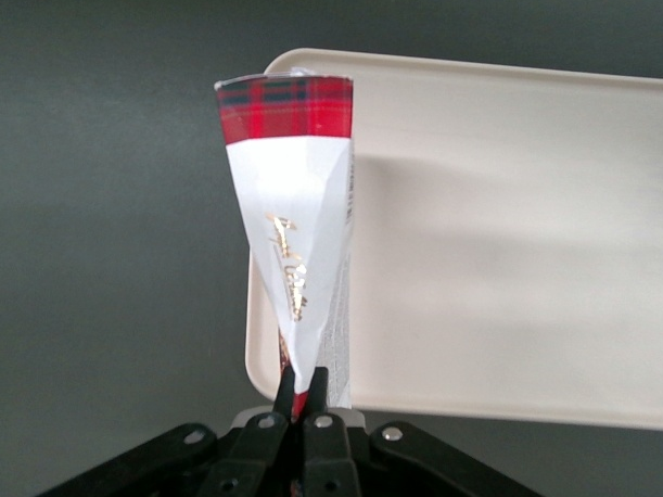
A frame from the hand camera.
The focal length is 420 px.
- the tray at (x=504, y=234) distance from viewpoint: 32.0 cm
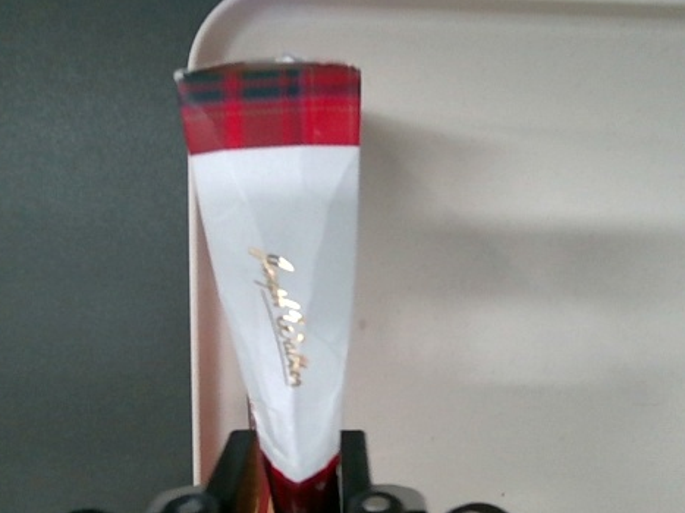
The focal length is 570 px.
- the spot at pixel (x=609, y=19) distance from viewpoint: 22.0 cm
